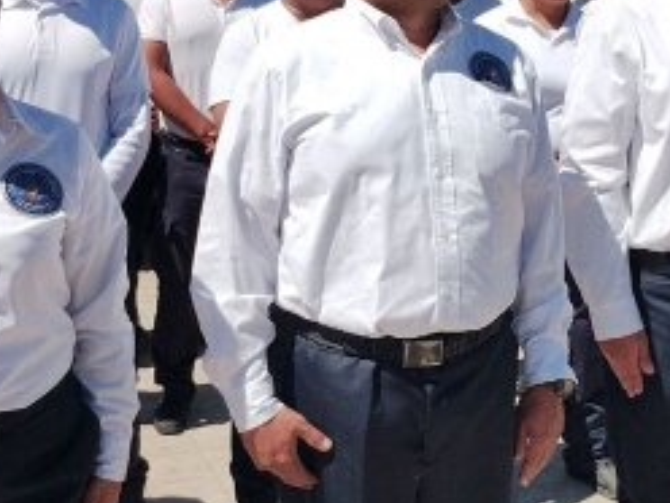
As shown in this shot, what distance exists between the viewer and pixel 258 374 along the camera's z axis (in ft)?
9.06

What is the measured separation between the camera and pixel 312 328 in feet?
9.10

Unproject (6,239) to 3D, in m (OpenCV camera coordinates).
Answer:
(-0.58, -0.02, 2.46)

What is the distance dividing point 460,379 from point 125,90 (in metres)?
2.03

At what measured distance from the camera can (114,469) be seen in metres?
2.70

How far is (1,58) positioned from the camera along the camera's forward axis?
4178 mm

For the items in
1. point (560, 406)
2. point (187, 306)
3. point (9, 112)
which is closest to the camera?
point (9, 112)

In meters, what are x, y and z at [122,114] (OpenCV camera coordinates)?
(-0.68, -0.44, 4.38)

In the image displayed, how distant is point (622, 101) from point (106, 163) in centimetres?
175

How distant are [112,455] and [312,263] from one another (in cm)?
54

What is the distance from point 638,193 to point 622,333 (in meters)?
0.37

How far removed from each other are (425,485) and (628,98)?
3.68 feet

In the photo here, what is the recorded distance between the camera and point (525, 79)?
9.34ft

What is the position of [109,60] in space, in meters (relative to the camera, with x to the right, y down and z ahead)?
(-0.71, -0.60, 4.30)

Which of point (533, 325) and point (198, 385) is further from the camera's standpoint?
point (198, 385)

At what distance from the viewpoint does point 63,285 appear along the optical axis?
2597 millimetres

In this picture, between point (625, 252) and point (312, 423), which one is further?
point (625, 252)

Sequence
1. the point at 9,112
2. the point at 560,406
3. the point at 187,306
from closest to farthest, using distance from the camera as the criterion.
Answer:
the point at 9,112 < the point at 560,406 < the point at 187,306

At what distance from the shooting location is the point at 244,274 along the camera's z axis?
110 inches

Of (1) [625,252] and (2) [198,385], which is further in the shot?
(2) [198,385]

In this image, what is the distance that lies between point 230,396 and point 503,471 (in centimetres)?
60

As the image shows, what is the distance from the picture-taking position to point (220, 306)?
2.78m

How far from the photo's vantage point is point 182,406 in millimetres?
5655
